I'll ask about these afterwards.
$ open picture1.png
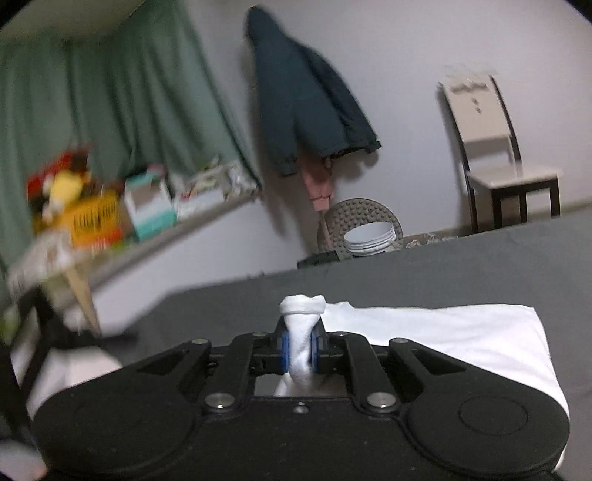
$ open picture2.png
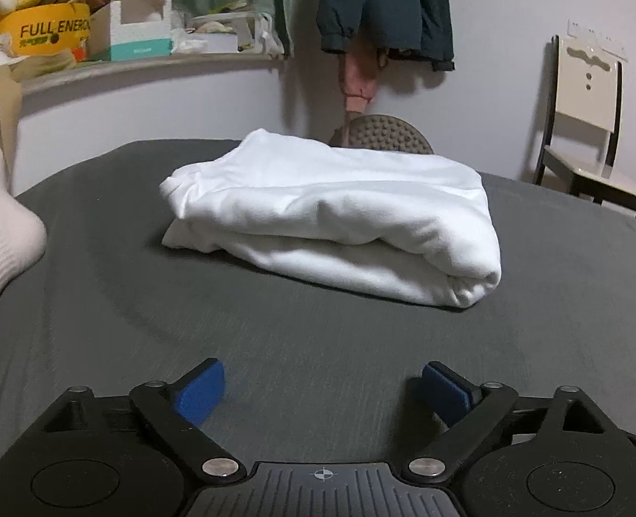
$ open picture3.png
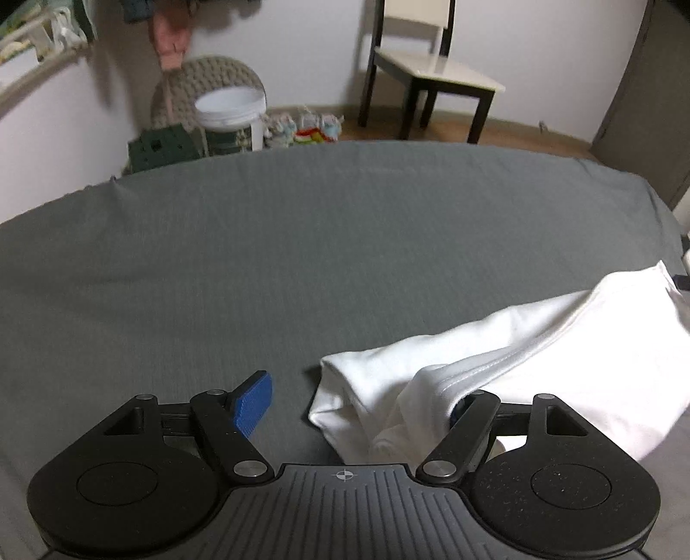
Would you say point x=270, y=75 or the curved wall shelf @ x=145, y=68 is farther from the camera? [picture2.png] point x=270, y=75
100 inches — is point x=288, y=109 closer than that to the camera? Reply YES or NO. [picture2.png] YES
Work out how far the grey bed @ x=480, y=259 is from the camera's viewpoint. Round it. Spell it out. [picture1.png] thirteen inches
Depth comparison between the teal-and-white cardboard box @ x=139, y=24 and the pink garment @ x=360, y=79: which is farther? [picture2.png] the pink garment
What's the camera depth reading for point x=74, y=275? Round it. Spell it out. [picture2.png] eight inches
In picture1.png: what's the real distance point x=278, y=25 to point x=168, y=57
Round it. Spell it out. twenty-two inches
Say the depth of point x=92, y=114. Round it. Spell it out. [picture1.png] thirty-seven inches
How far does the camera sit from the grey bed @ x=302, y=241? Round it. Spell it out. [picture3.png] ten inches
